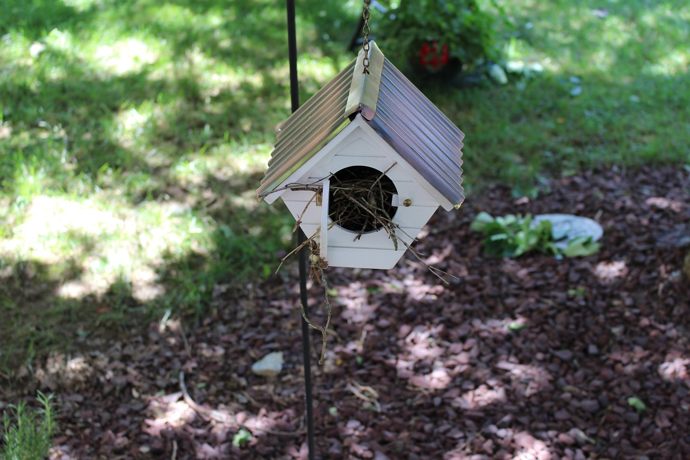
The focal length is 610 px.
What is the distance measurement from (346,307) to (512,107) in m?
2.48

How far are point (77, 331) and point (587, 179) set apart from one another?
10.8ft

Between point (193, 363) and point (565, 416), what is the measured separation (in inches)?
68.6

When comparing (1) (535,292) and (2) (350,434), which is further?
(1) (535,292)

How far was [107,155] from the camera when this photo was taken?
399cm

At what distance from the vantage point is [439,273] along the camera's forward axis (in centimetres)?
350

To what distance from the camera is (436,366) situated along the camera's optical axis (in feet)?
9.77

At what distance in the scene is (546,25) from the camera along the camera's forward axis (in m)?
6.08

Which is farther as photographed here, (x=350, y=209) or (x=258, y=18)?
(x=258, y=18)

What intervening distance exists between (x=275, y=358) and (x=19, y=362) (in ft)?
3.89

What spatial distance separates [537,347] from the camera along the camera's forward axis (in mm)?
3039

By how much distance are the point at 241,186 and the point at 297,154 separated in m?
2.55

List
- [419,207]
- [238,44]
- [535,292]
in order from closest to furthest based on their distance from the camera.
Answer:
1. [419,207]
2. [535,292]
3. [238,44]

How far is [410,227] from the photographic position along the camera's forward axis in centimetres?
155

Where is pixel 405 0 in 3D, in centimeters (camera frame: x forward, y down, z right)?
(479, -179, 47)

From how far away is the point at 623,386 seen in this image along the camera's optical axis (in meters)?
2.80

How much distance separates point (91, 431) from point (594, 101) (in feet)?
14.2

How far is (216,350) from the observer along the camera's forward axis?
3.06 meters

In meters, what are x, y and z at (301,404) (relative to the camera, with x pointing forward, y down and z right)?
(2.83, 0.80, -0.20)

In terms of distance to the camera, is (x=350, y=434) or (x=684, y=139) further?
(x=684, y=139)

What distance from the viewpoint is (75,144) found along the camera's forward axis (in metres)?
4.02

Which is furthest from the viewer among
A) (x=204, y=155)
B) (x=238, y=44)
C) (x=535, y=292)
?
(x=238, y=44)

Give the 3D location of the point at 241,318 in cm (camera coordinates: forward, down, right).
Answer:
(322, 47, -54)
